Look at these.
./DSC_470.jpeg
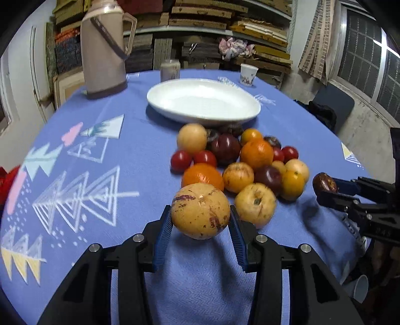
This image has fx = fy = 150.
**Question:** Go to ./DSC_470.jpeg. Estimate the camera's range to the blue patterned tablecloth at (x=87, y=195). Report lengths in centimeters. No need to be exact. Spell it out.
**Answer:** sixteen centimetres

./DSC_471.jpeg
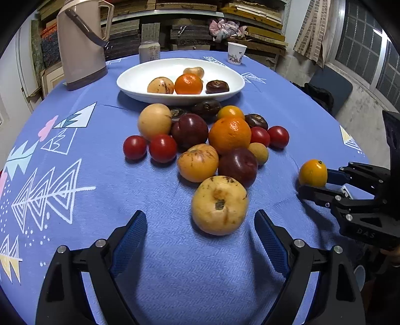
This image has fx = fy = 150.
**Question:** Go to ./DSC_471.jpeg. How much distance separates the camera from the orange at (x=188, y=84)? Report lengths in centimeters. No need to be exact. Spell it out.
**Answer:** twenty-one centimetres

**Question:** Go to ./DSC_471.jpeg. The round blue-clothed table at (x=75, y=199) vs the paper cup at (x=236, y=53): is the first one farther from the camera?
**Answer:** nope

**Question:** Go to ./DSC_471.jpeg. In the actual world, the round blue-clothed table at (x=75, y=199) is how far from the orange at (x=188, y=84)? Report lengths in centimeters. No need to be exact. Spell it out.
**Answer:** twenty-two centimetres

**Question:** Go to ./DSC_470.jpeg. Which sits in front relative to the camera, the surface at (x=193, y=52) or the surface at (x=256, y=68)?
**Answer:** the surface at (x=256, y=68)

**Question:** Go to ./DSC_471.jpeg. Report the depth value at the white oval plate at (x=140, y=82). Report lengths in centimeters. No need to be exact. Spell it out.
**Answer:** twenty-eight centimetres

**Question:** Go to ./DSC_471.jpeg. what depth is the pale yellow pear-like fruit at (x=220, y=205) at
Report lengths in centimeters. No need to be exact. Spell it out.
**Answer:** eleven centimetres

